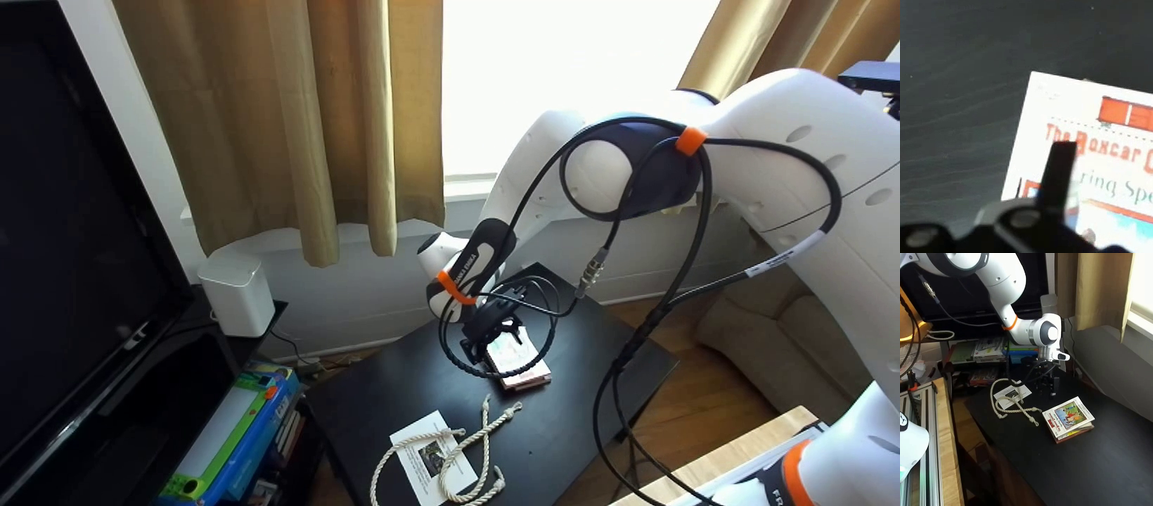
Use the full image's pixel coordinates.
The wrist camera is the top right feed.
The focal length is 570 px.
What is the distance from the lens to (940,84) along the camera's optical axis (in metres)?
0.393

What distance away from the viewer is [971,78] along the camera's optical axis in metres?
0.380

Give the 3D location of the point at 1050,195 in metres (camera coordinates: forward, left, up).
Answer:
(0.129, -0.006, -0.015)

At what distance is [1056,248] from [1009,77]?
0.263 meters

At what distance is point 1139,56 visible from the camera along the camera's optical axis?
31.6 centimetres

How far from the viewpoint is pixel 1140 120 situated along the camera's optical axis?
0.268 metres

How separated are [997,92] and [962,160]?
48 millimetres

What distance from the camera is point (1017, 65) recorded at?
361 mm

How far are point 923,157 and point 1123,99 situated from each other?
0.167m

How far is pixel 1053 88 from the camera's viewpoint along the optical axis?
0.298 meters

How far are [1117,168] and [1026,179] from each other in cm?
5.4

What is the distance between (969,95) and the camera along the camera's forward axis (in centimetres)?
37.8

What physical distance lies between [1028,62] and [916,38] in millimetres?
93

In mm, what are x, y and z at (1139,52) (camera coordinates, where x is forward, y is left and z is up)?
(317, -63, 42)

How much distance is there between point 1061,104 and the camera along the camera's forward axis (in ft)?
0.963

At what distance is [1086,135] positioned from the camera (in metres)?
0.284

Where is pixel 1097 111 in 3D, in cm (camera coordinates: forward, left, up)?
(28.1, -3.5, 0.7)
